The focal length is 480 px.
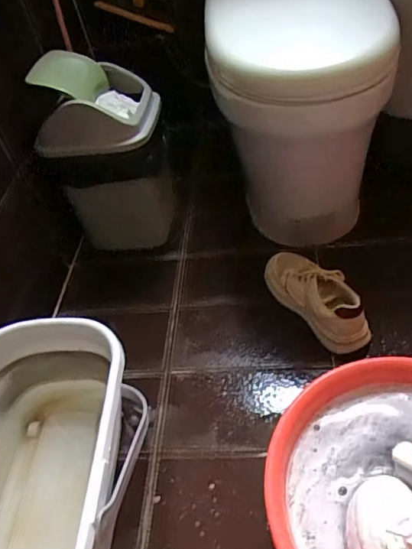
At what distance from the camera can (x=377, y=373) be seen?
27.64 inches

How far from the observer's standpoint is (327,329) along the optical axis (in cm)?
85.5

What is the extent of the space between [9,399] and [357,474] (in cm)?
54.0

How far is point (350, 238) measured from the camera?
1.05m

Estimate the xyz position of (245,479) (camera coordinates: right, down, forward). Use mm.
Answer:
(61, 313, 743)

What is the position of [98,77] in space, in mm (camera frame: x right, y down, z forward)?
(-238, -436, 1043)

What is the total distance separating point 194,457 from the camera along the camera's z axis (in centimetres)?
78.1

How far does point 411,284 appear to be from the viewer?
99.9 centimetres

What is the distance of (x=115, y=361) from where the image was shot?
27.31 inches

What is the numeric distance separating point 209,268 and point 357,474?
0.56 meters

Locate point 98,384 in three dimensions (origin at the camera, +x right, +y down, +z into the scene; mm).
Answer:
(-186, 190, 841)

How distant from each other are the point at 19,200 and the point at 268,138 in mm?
569

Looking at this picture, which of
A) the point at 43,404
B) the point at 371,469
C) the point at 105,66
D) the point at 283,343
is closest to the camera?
the point at 371,469

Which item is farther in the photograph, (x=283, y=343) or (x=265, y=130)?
(x=283, y=343)

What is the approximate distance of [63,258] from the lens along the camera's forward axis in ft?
3.77

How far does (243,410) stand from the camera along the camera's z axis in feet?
2.70

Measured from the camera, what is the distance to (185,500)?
0.73 meters

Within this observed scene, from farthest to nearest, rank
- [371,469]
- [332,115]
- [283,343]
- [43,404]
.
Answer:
[283,343]
[43,404]
[332,115]
[371,469]

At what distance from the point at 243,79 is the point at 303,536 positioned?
65.9 cm

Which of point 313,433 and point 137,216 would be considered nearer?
point 313,433

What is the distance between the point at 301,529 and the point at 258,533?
10.5 cm

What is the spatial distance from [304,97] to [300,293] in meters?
0.35

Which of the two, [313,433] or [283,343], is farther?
[283,343]
